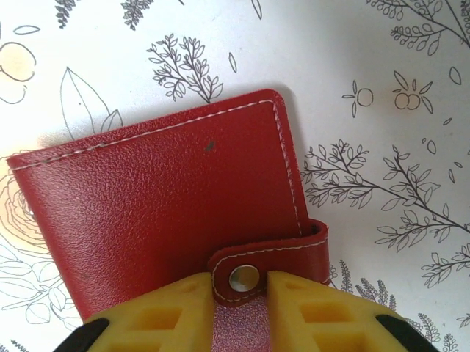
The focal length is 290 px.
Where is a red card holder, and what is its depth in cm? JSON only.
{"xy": [144, 205], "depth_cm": 8.5}
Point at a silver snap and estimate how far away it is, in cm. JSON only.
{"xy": [244, 279], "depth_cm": 8.6}
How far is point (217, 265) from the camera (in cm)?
8.4
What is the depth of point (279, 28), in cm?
8.5
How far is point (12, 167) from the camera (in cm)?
8.3
